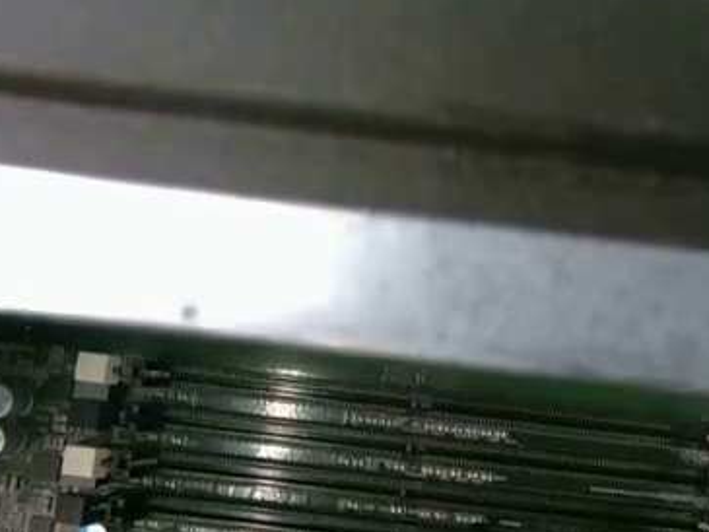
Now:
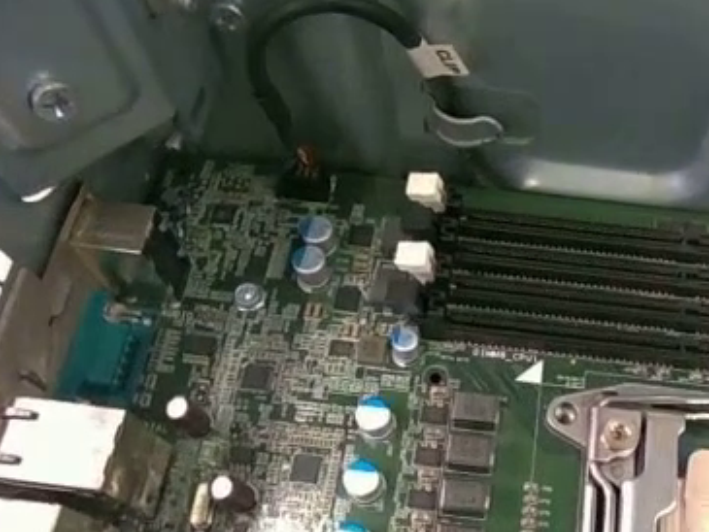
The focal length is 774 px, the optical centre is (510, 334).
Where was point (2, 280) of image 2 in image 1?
out of view
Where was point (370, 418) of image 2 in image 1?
out of view
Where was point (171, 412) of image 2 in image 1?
out of view
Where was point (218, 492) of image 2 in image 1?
out of view
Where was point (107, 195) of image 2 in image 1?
out of view
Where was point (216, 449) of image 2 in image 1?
out of view
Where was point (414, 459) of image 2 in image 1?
out of view
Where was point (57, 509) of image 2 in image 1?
out of view
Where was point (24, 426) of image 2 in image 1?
out of view
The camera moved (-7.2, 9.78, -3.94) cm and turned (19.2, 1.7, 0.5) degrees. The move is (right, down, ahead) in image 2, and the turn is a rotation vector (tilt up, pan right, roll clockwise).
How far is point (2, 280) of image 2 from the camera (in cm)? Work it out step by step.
Same point in image 1: out of view, so can't triangulate
Estimated depth ≈ 15.2 cm
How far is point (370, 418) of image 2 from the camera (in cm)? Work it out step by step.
Same point in image 1: out of view, so can't triangulate
Estimated depth ≈ 17.5 cm
